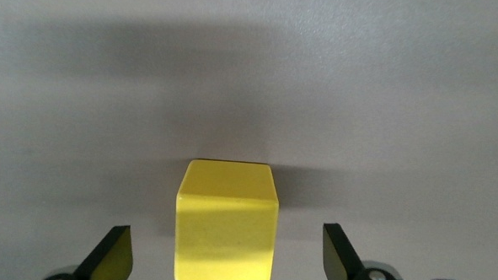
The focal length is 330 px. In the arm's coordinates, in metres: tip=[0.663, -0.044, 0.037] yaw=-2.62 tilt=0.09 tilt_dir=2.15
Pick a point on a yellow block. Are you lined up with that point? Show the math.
Yellow block: pixel (227, 234)
Spot straight below the gripper: (227, 230)
Offset right in the image ≈ 0.000 m
Offset up in the image ≈ 0.000 m
Image right, in the arm's axes = (cos(yaw), sin(yaw)) = (cos(-2.62), sin(-2.62)) = (-0.867, -0.498)
Image up, in the arm's axes = (-sin(yaw), cos(yaw)) = (0.498, -0.867)
Move = offset right * image right + offset up * image up = 0.000 * (-0.867, -0.498) + 0.000 * (0.498, -0.867) = (0.000, 0.000) m
Target = tip + move = (0.663, -0.044) + (0.000, 0.000) = (0.663, -0.044) m
Length of the move = sqrt(0.000^2 + 0.000^2) = 0.000 m
Lined up (within 0.02 m)? 0.000 < 0.02, so yes
